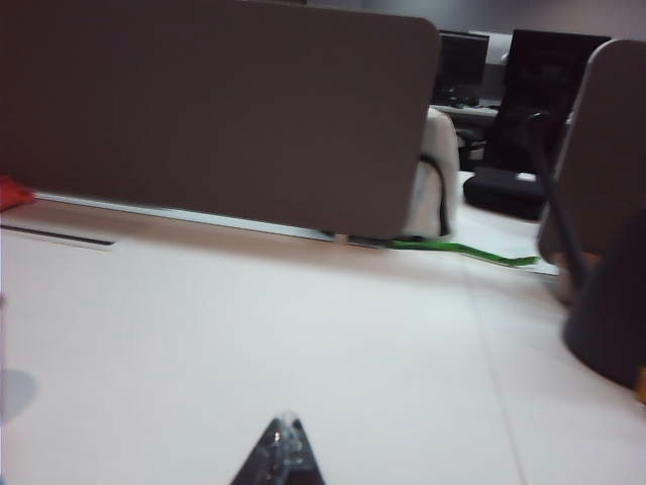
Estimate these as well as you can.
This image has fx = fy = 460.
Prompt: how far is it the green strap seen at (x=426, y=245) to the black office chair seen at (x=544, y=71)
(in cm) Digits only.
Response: 249.5

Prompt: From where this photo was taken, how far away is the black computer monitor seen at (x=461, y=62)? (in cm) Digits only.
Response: 352.2

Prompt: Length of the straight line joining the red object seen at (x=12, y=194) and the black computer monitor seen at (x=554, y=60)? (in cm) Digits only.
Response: 285.6

